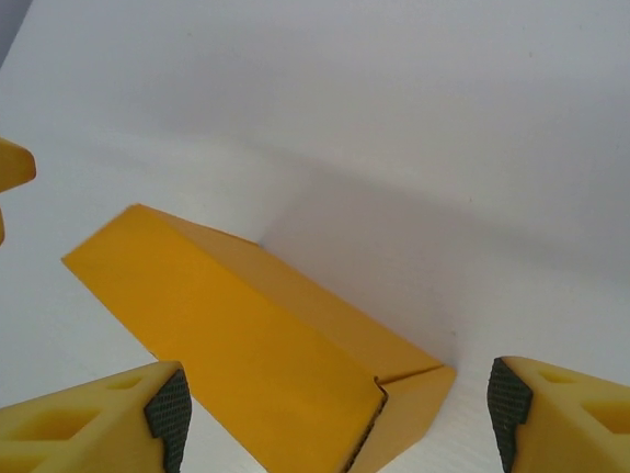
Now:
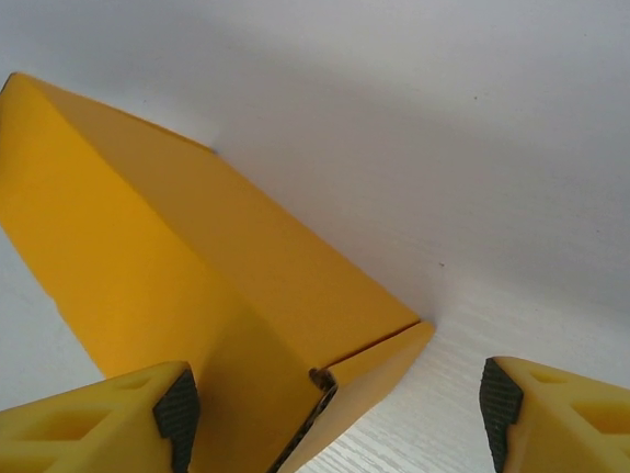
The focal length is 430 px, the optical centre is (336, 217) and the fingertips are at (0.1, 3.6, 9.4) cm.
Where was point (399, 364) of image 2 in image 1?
[430, 403]
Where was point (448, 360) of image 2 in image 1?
[466, 414]
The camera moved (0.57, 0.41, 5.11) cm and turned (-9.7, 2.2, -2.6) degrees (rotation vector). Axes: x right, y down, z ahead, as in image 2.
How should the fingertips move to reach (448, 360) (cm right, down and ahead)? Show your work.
Same point in image 1: (466, 414)
Lens distortion: small
Without the rotation = (466, 414) rotated by (9.7, -2.2, 2.6) degrees = (434, 335)
Shift in y = 335 - 360 = -25 px
Pixels from centre = 335 - 217 = 118 px
Depth = (focal length * move down - pixels from centre * move ahead) / shift = (430 * 0.41 - 118 * 5.11) / (-25) = (176.3 - 602.98) / (-25) = -426.68 / (-25) = 17.1 cm
Right of the camera = (x - centre x) * depth / focal length = (448 - 336) * 17.1 / 430 = 4.5 cm
Down from the camera = (y - centre y) * depth / focal length = (360 - 217) * 17.1 / 430 = 5.7 cm
From the fingertips = (right, down, depth) - fingertips = (4.5, 5.7, 17.1) - (0.1, 3.6, 9.4) = (4.4, 2.1, 7.7) cm
Is that point where the fingertips would close? no
